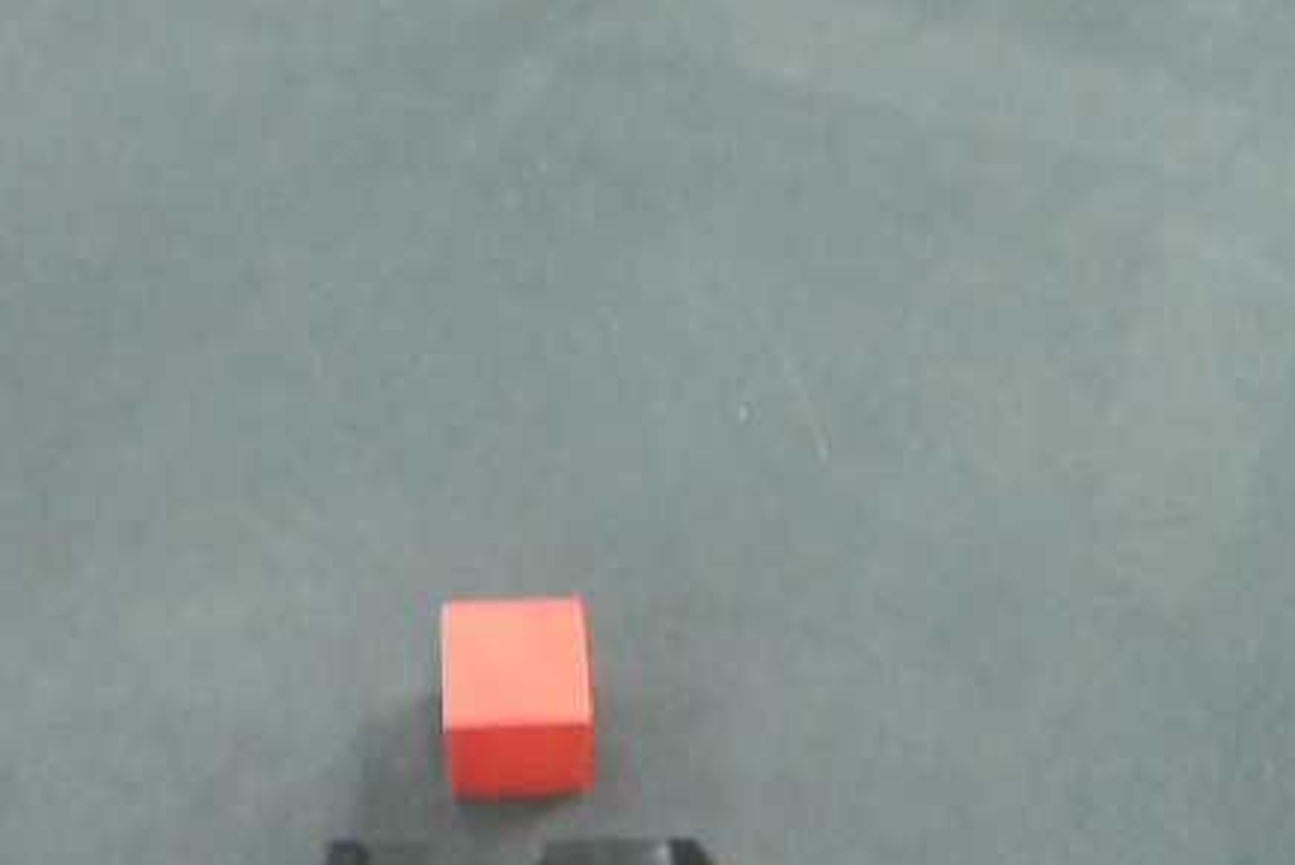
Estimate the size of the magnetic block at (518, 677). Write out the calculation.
Actual span ~ 4.8 cm
Edges: (518, 598), (518, 795)
Span in the image = 795 - 598 = 197 px
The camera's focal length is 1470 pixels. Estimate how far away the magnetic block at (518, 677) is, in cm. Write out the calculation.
Distance = focal length * actual span / span in the image = 1470 * 4.8 / 197 = 35.8 cm
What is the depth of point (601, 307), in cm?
46.8
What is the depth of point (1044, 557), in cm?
40.3
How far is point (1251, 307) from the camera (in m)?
0.465
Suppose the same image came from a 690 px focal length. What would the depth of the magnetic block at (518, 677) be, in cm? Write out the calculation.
Distance = focal length * actual span / span in the image = 690 * 4.8 / 197 = 16.8 cm
